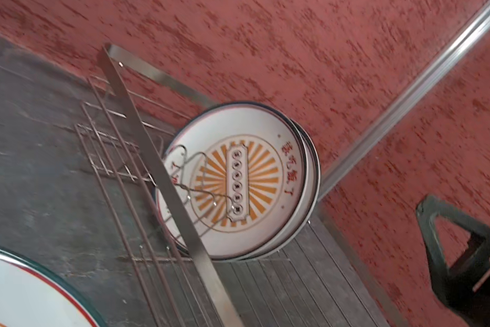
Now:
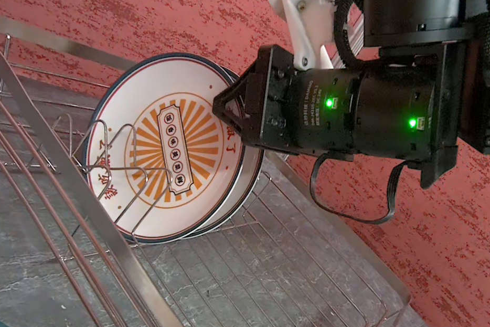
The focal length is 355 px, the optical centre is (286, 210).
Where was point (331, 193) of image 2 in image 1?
[354, 245]
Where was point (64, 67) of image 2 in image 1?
[142, 90]
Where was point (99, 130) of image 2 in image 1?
[175, 153]
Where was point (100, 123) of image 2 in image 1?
[180, 148]
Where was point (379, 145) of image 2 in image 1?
moved
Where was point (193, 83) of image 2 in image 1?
[263, 130]
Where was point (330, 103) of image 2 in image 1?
moved
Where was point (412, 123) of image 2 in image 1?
moved
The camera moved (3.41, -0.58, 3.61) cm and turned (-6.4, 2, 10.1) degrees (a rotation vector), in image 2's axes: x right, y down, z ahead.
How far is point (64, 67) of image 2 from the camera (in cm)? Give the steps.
Match in image 1: (142, 90)
Lens distortion: small, but non-square pixels can throw off triangulation
Depth: about 52.6 cm
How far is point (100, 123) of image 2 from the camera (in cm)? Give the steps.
Match in image 1: (180, 148)
Lens distortion: small, but non-square pixels can throw off triangulation
Depth: about 37.2 cm
